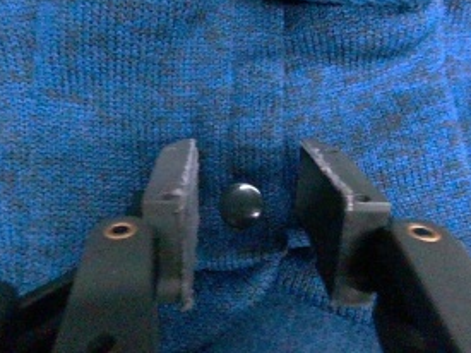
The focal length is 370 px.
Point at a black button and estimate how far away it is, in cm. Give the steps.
Pixel: (242, 203)
Endpoints: (240, 182), (240, 228)
Span in pixels = 228 − 182 = 46 px
Physical span ≈ 1.3 cm
Depth = focal length × physical span ÷ span in pixels = 370 × 1.3 ÷ 46 = 10.5 cm
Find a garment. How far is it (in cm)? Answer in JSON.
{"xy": [65, 88], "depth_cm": 10.1}
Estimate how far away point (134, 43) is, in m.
0.101
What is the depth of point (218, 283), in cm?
10.5
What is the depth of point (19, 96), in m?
0.100
